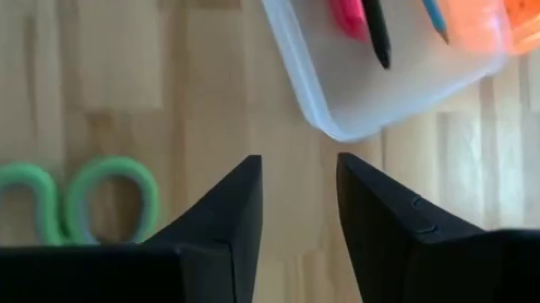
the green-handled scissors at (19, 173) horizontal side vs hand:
Left.
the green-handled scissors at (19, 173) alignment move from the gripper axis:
Left: 0.11 m, down: 0.02 m.
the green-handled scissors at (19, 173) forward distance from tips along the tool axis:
0.03 m.
